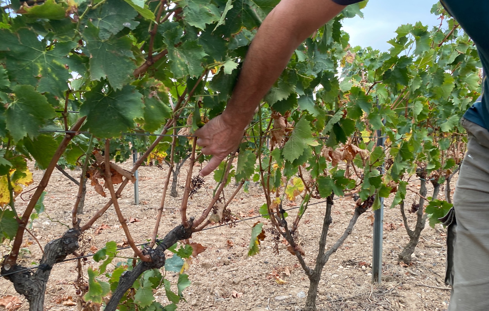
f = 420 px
**Under 43 cm from the camera, the surface at (x=467, y=240)?
a) Yes
b) No**
b

**How far does the camera sit from the surface at (x=461, y=74)?
a) 254.4 cm
b) 133.1 cm**
a

**How far back from the lens is the green grape leaf @ (x=110, y=53)?
a) 8.8 cm
b) 89.3 cm
c) 19.1 cm
d) 41.3 cm**
b

**Identify the one closer to the camera: the surface at (x=242, y=110) or the dried brown leaf @ (x=278, y=128).
a) the dried brown leaf @ (x=278, y=128)
b) the surface at (x=242, y=110)**
b

**what is distance of the metal trellis post @ (x=377, y=229) to the camera
a) 136.7 cm
b) 243.0 cm**
b

